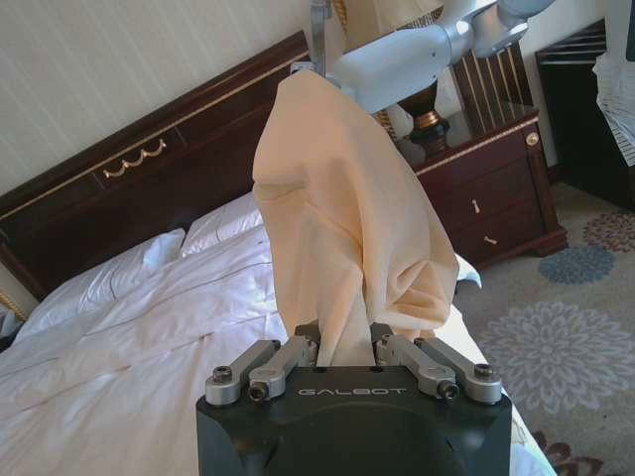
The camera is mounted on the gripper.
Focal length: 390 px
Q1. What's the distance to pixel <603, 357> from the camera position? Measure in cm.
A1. Looks like 116.6 cm.

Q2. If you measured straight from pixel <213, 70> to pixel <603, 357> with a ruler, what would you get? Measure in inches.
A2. About 73.3 in apart.

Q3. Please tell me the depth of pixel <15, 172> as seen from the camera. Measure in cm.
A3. 193.4 cm from the camera.

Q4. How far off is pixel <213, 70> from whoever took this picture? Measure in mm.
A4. Looks like 1784 mm.

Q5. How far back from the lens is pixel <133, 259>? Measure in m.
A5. The camera is 1.857 m from pixel <133, 259>.

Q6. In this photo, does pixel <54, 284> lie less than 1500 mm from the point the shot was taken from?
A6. Nope.

